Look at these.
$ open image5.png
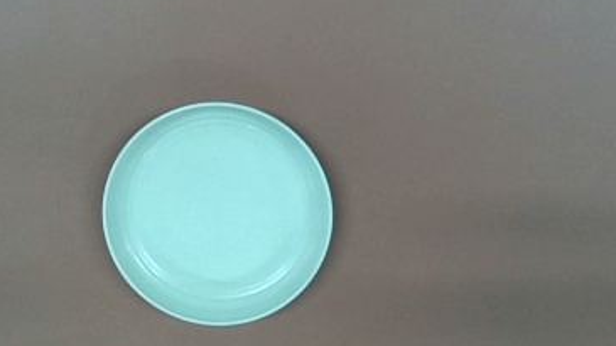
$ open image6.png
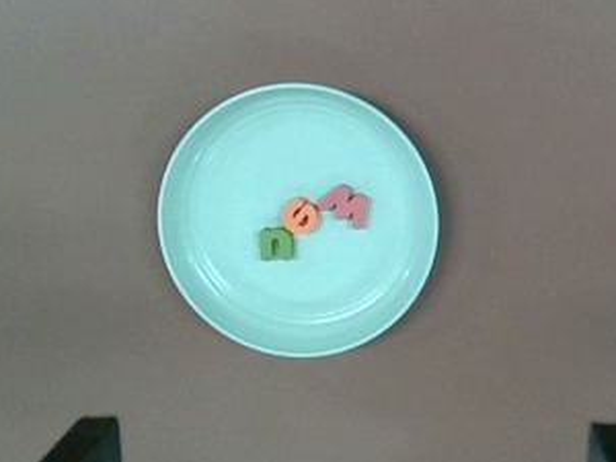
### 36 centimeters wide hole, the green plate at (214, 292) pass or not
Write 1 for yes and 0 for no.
1

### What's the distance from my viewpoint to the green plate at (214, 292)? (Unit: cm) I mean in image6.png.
Maybe 58.7 centimeters.

